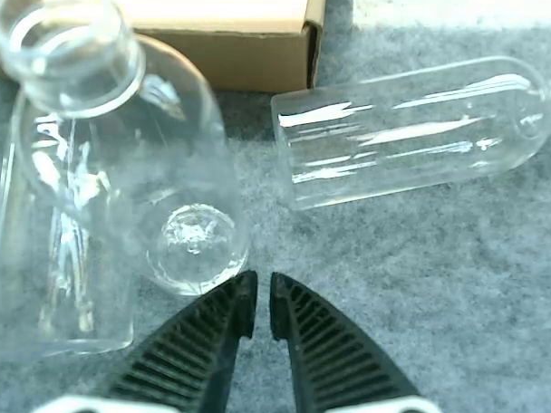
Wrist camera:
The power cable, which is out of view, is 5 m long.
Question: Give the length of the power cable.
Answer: 5 m

Question: What's the distance from my viewpoint to the spot at [111, 270]? Answer in a sentence.
Answer: The camera sees the spot at [111, 270] at a depth of 6.3 inches.

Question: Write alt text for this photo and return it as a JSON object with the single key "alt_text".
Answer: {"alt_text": "A black ribbed gripper above a mottled grey surface with clear, empty containers and part of a cardboard box."}

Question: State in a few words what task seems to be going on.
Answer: Handling clear containers with a gripper

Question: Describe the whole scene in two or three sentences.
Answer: Several clear, empty containers are on a mottled grey surface, with a bottle standing at the left and a round-ended one lying on its side at the upper right. Part of a brown cardboard box shows at the top. Two black ribbed gripper fingers reach in from the bottom edge.

Question: How far does the spot at [129, 368] lie from the point of view of this shot? Answer in a sentence.
Answer: In camera coordinates, the spot at [129, 368] has a depth of 3.4 inches.

